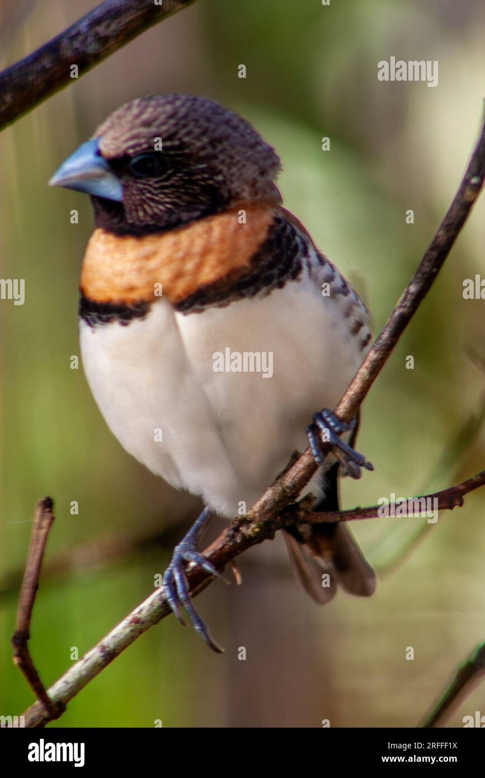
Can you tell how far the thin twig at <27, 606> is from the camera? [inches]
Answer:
In camera coordinates, the thin twig at <27, 606> has a depth of 7 in.
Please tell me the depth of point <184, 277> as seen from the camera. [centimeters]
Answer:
Measured from the camera, point <184, 277> is 22 cm away.
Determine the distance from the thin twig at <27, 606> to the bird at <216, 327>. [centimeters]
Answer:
The distance of the thin twig at <27, 606> from the bird at <216, 327> is about 6 cm.
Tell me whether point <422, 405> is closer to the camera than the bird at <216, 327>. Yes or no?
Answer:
no
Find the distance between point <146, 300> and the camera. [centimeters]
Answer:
The distance between the lens and point <146, 300> is 22 cm.
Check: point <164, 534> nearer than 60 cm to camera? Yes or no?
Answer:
yes
